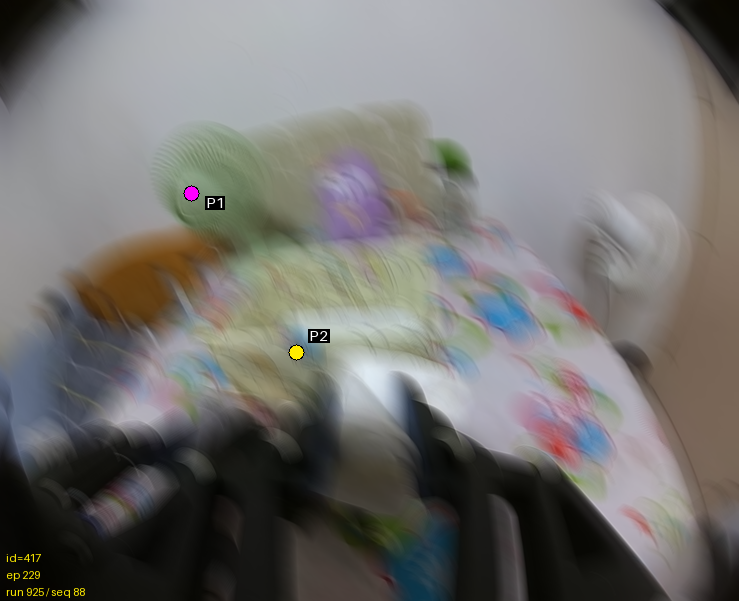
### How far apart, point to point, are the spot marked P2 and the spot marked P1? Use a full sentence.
The distance separating the spot marked P2 and the spot marked P1 is roughly 42.1 cm.

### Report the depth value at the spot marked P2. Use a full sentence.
In this image, the depth of the spot marked P2 is roughly 20.4 cm.

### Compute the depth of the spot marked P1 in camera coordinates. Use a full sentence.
The distance between the lens and the spot marked P1 is 41.0 cm.

